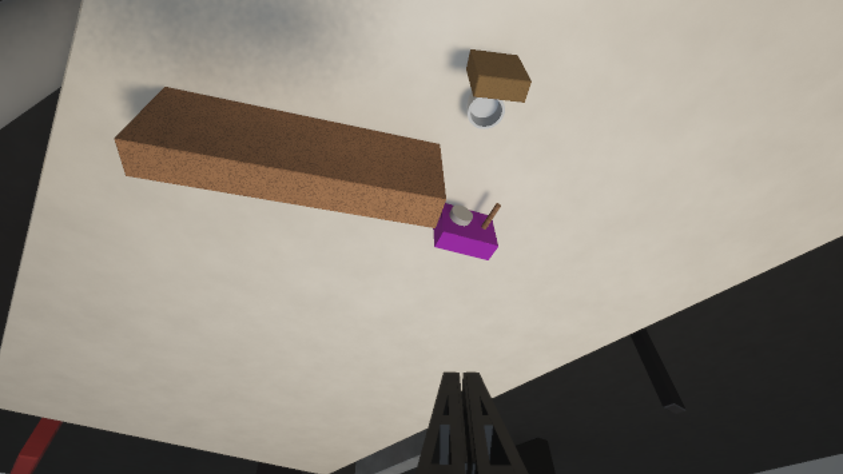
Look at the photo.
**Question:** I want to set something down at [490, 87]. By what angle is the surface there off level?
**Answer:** 0°

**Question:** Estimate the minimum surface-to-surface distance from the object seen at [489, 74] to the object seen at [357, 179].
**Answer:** 7.3 cm

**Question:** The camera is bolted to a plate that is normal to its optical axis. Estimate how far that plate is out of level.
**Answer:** 44°

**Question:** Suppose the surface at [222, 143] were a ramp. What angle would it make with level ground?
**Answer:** 90°

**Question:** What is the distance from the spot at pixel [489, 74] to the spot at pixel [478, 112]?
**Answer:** 6.8 cm

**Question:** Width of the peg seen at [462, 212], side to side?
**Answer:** 2.4 cm

